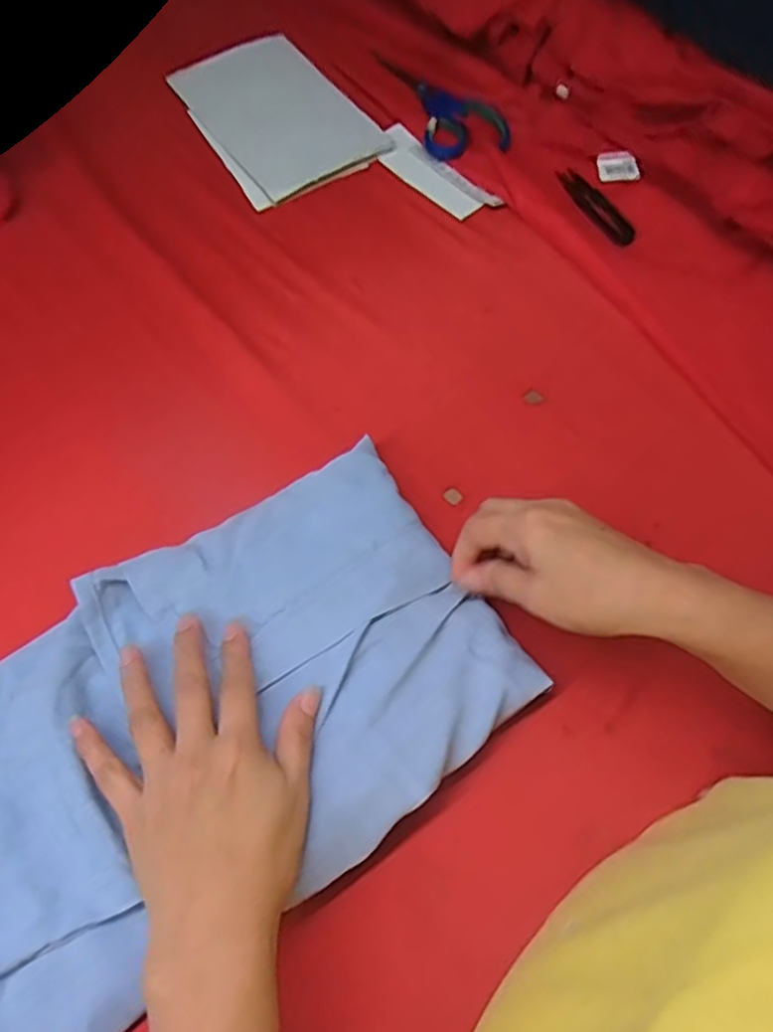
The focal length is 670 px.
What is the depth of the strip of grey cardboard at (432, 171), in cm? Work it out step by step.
Edge pixels: (388, 127), (498, 208)
Actual span ≈ 11.8 cm
Span in pixels = √((498 − 388)² + (208 − 127)²) = 137 px
Depth = focal length × actual span / span in pixels = 670 × 11.8 / 137 = 57.7 cm
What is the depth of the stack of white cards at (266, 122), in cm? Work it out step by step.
Edge pixels: (232, 47), (328, 181)
Actual span ≈ 15.2 cm
Span in pixels = √((328 − 232)² + (181 − 47)²) = 165 px
Depth = focal length × actual span / span in pixels = 670 × 15.2 / 165 = 61.7 cm
